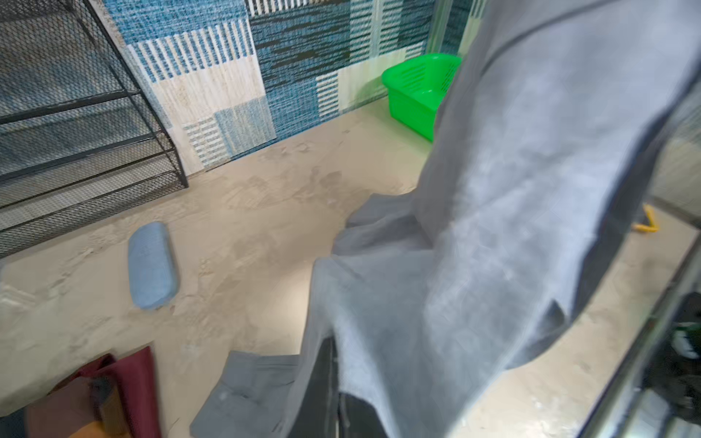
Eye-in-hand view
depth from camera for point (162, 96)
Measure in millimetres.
480
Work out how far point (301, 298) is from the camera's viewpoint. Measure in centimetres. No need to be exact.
40
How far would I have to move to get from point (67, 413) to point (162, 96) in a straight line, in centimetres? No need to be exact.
47
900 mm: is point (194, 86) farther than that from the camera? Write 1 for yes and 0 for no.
0
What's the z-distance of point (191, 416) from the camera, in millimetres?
310
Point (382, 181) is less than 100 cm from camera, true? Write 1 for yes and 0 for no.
1
